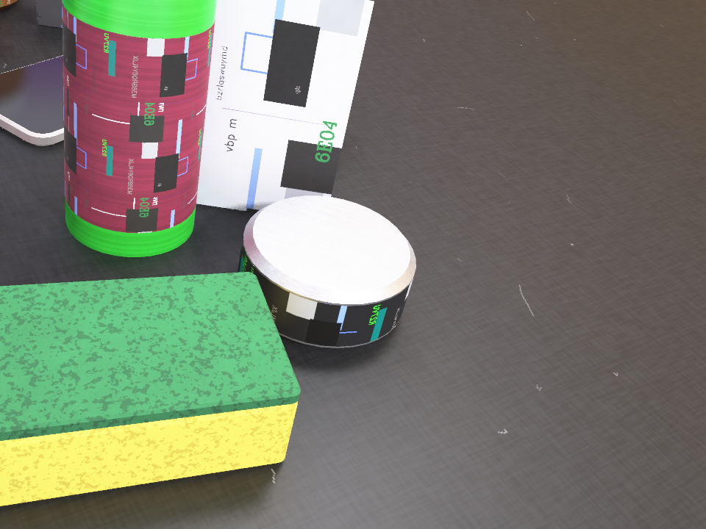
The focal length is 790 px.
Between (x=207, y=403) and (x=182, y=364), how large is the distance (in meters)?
0.021

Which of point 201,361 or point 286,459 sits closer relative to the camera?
point 201,361

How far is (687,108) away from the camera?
0.725 meters

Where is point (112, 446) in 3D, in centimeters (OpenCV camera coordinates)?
(-8.3, 6.3, 27.2)

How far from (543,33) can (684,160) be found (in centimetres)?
25.0

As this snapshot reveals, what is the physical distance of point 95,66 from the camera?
0.336 metres

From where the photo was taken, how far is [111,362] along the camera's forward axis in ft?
0.925

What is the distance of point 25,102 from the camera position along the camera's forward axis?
0.477 meters

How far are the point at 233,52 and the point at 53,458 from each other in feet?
0.703

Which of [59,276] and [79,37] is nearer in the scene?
[79,37]

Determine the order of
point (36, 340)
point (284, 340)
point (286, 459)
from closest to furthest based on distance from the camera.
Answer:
point (36, 340) → point (286, 459) → point (284, 340)

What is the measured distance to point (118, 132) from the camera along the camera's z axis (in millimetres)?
352

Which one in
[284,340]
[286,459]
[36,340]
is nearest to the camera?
[36,340]

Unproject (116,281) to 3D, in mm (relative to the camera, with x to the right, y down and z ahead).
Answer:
(-95, 7, 317)

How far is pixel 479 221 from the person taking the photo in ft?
1.610

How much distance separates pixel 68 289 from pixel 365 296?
0.125 m

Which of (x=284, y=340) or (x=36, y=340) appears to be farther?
(x=284, y=340)

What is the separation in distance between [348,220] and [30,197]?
0.556ft

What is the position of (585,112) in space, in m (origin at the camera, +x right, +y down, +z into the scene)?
(0.196, -0.128, 0.666)

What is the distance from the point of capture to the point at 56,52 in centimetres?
55.6

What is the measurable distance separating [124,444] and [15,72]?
32.5 cm

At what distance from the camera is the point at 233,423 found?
286 millimetres

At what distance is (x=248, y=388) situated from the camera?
28.6 cm
